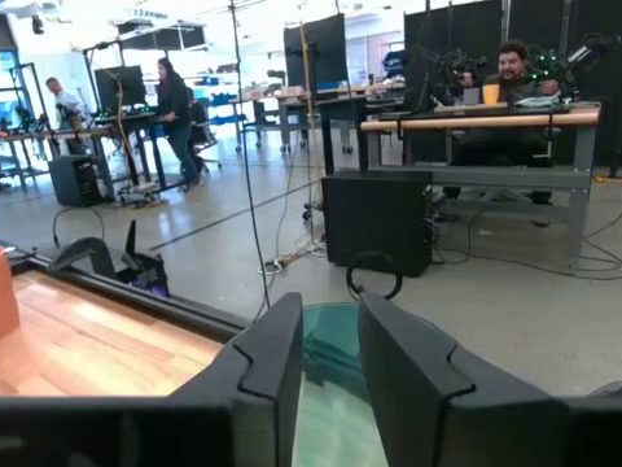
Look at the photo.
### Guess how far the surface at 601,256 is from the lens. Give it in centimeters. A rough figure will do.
It's roughly 261 cm from the lens.

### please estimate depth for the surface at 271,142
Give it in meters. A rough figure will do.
About 5.60 m from the camera.

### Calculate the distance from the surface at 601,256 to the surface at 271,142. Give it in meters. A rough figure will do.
roughly 4.02 m

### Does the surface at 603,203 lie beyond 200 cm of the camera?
Yes

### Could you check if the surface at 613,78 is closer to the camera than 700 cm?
Yes

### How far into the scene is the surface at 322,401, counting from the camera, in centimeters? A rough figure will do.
The surface at 322,401 sits about 36 cm away.

